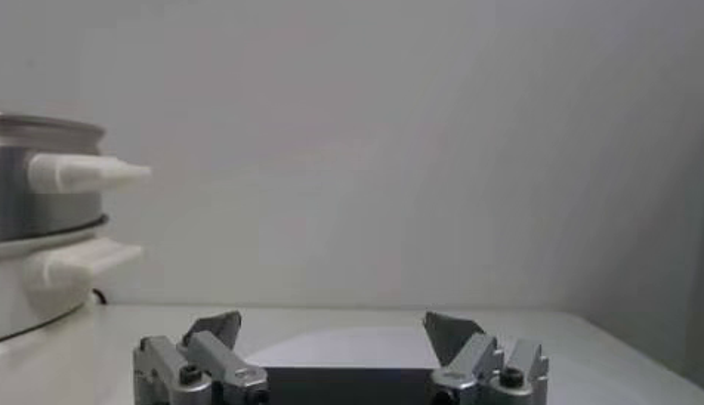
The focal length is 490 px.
Need depth of the surface at (173, 64) from the camera.
Answer: Approximately 24.3 in.
The surface at (586, 309) and the surface at (255, 388): which is further from the camera?
Answer: The more distant is the surface at (586, 309).
Work out how far the surface at (394, 318) is from the surface at (255, 388).
Answer: Roughly 19.6 in in a straight line.
